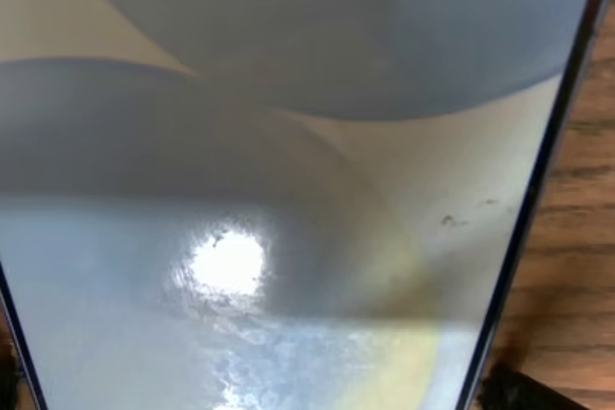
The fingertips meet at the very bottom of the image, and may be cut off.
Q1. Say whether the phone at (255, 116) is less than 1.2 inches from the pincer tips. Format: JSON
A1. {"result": false}

